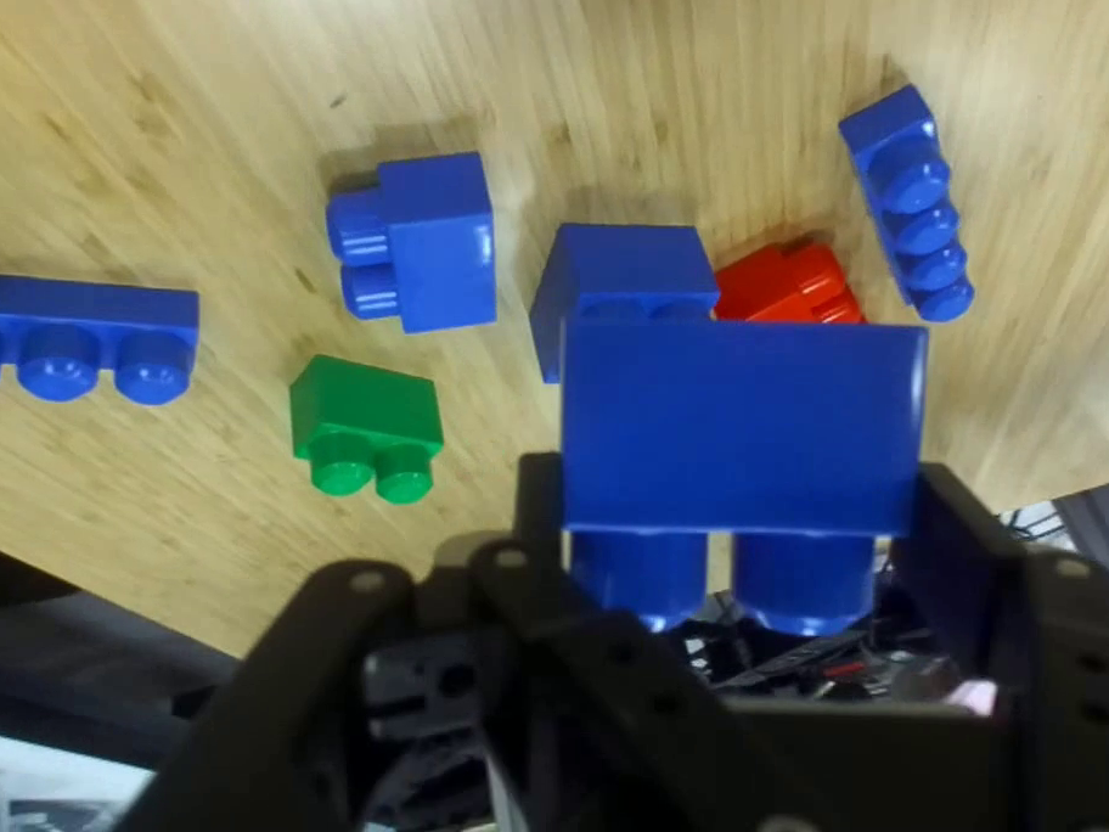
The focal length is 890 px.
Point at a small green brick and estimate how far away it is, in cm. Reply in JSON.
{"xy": [367, 412], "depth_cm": 40.1}
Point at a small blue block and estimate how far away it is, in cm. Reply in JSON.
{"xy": [743, 426], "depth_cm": 14.8}
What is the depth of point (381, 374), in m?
0.418
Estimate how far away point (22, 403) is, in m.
0.392
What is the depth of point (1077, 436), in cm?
68.5
